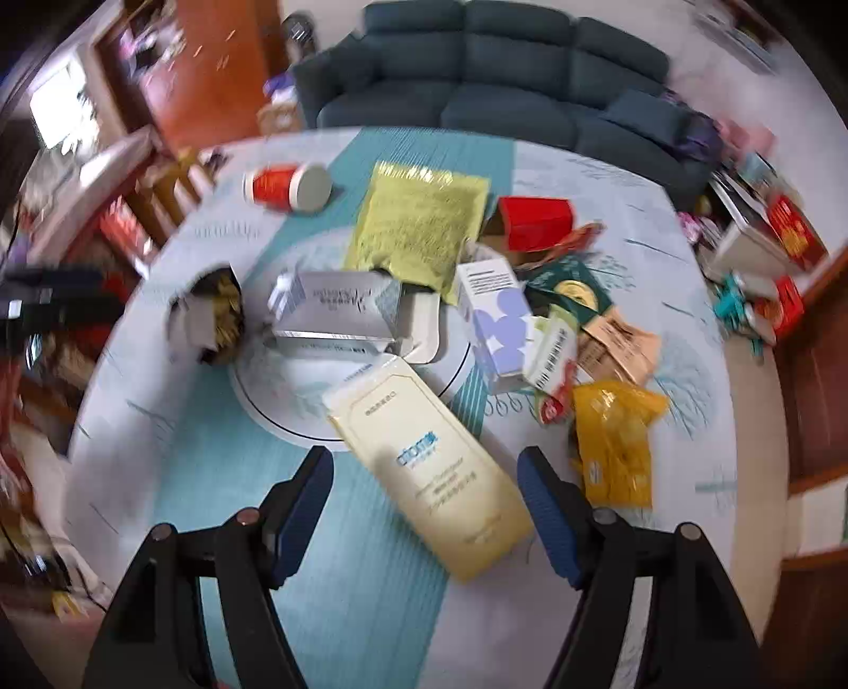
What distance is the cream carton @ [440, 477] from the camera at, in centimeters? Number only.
14.6
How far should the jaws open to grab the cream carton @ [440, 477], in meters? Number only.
0.049
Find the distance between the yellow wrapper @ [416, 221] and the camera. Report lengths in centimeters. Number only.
24.5
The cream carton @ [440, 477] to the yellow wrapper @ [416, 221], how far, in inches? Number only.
7.7
